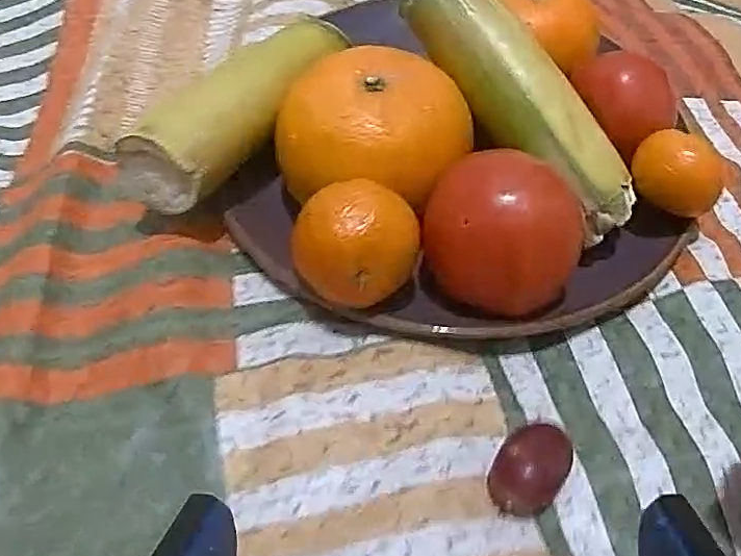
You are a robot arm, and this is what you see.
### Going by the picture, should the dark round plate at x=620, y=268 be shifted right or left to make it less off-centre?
Left.

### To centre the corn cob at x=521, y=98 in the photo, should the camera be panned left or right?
Right.

